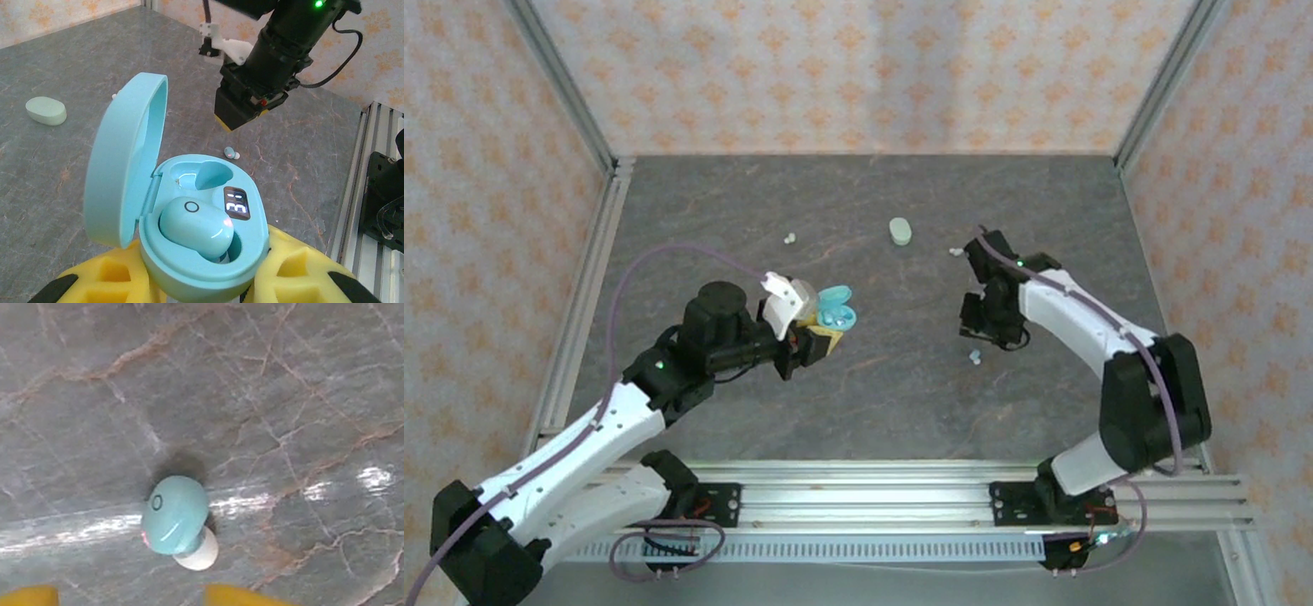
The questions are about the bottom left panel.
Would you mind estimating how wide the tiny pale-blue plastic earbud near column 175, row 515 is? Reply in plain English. It measures about 0.016 m.
